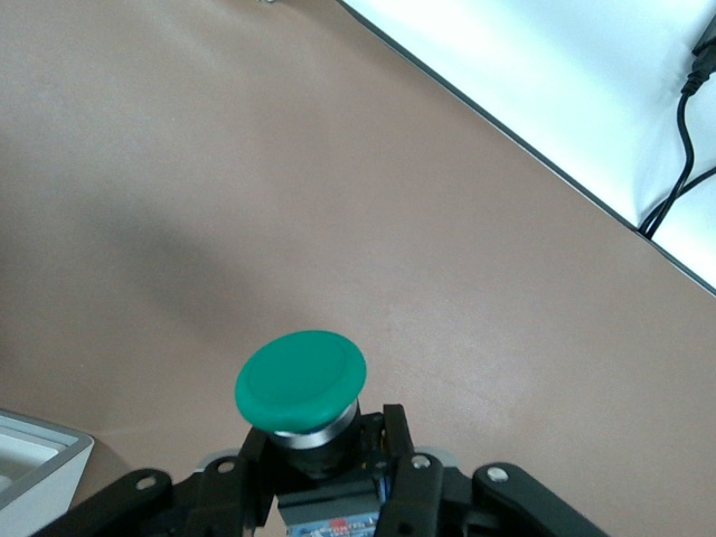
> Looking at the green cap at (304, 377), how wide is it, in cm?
3.7 centimetres
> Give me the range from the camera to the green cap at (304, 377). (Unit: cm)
12.5 centimetres
